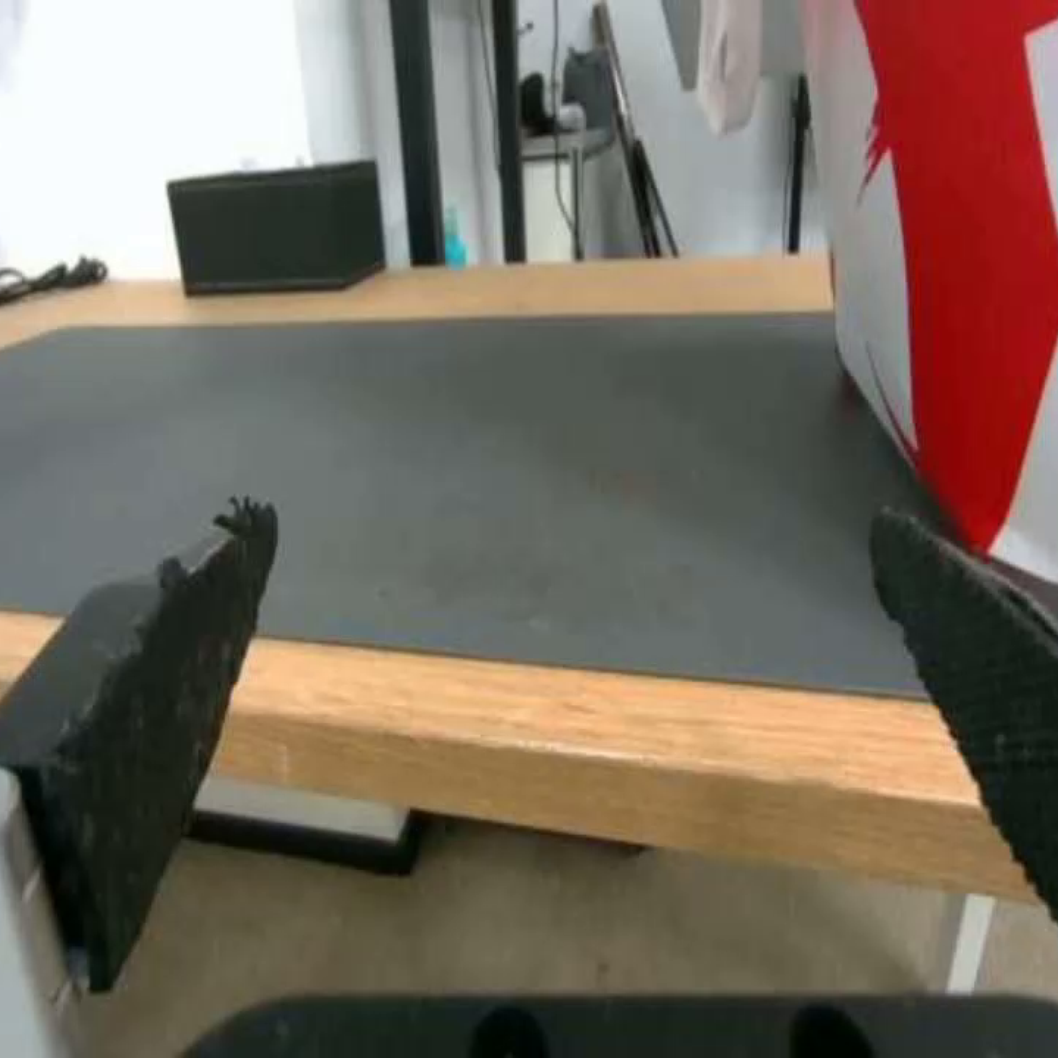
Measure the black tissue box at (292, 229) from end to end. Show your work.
Real span ~ 22.9 cm
Edges: (176, 240), (381, 222)
Apparent span = sqrt((381 - 176)**2 + (240 - 222)**2) = 206 px
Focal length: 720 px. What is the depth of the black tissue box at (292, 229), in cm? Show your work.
Depth = focal length * real span / apparent span = 720 * 22.9 / 206 = 80.0 cm
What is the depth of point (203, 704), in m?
0.102
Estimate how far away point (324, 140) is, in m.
0.923
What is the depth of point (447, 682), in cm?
25.1
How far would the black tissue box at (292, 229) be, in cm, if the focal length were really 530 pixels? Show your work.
Depth = focal length * real span / apparent span = 530 * 22.9 / 206 = 58.9 cm
